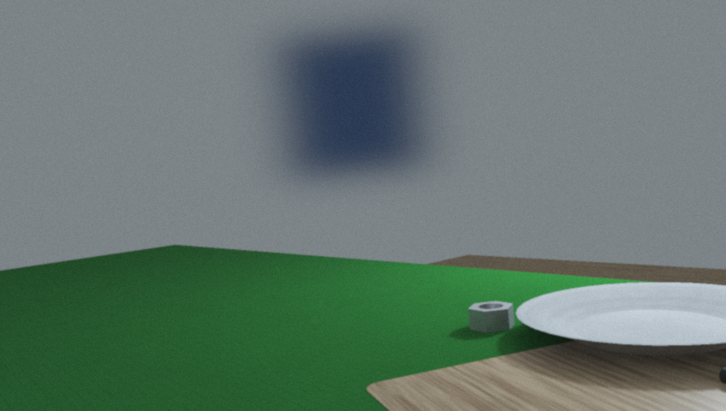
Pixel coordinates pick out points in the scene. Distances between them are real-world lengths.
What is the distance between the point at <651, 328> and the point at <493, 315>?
approx. 5 inches
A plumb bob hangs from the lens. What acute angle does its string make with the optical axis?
approx. 87°
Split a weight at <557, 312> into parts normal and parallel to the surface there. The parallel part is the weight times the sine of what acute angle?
approx. 21°
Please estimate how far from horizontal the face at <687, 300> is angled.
approx. 20°
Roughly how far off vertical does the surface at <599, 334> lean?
approx. 90°
